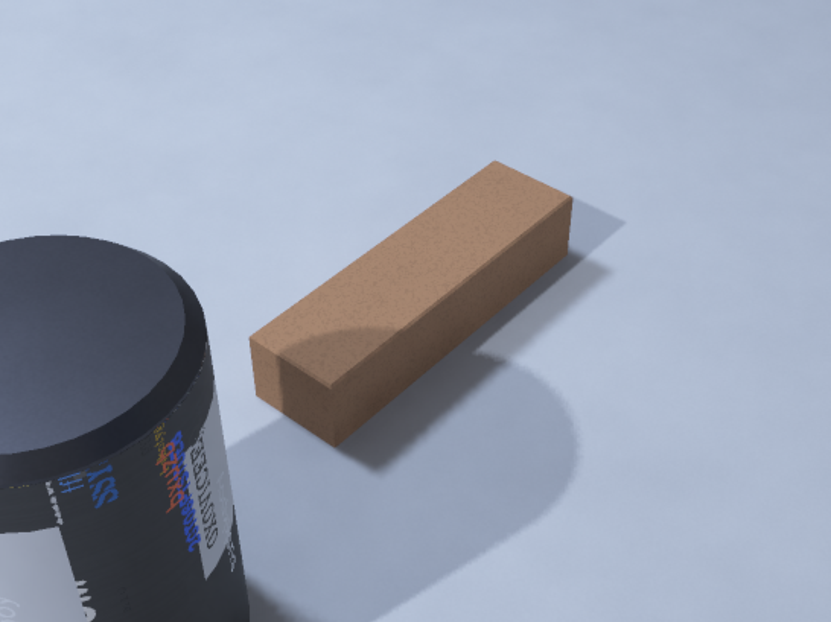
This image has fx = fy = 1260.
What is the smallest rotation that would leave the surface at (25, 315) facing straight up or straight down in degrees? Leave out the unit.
0

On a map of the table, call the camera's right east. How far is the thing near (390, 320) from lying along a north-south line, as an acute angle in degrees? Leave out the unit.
41

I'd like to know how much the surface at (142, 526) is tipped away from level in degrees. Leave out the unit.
90

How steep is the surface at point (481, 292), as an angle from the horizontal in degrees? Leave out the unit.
90

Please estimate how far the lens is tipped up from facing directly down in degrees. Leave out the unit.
48

